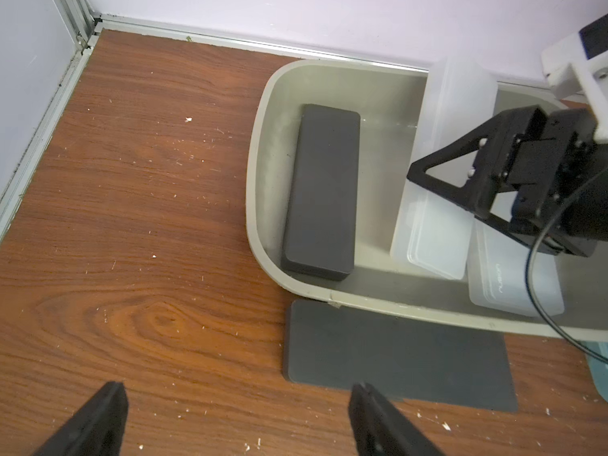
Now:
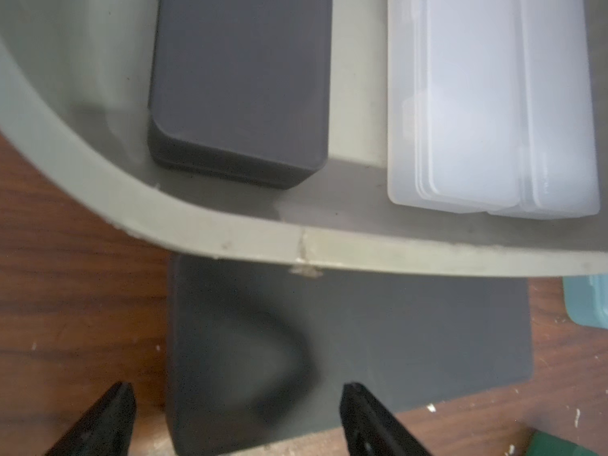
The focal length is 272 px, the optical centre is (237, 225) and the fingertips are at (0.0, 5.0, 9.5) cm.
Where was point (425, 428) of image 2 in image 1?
[441, 439]
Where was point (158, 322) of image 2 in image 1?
[281, 334]
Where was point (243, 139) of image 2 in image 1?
[317, 261]
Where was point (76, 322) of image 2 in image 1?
[251, 327]
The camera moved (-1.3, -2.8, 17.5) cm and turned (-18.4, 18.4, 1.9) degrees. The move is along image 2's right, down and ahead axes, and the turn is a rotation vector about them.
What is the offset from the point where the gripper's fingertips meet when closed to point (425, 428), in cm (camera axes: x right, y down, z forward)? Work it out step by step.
Same point in image 1: (441, 439)
Lens distortion: small
Corrected for the turn = (441, 439) rotated by (18.4, -18.4, -1.9) degrees = (312, 300)
Parallax in y = 300 − 428 = -128 px
Pixels from centre = 300 − 225 = 75 px
Depth = (focal length × move down − pixels from centre × move ahead) / parallax = (272 × (-2.8) − 75 × 17.5) / (-128) = (-761.6 − 1312.5) / (-128) = -2074.1 / (-128) = 16.2 cm
Right of the camera ≈ 11.3 cm
Down from the camera ≈ 11.3 cm
Offset = (right, down, depth) − fingertips = (11.3, 11.3, 16.2) − (0.0, 5.0, 9.5) = (11.3, 6.3, 6.7) cm
Between the fingers? no
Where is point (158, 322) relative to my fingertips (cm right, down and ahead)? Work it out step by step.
Same point in image 1: (281, 334)
Lens distortion: small, but non-square pixels can throw off triangulation
Depth by eye ≈ 11.2 cm
Right of the camera ≈ -3.3 cm
Down from the camera ≈ 3.7 cm
Offset = (right, down, depth) − fingertips = (-3.3, 3.7, 11.2) − (0.0, 5.0, 9.5) = (-3.3, -1.3, 1.7) cm
Between the fingers? no
